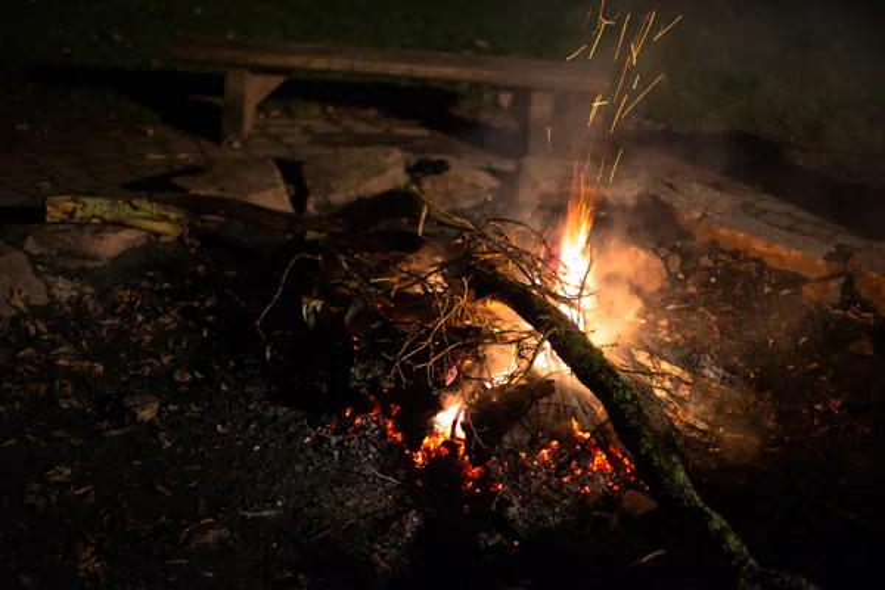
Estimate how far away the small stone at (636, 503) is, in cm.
333.8
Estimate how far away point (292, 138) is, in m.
6.824
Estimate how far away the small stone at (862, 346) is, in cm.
449.2
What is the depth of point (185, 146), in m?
6.404
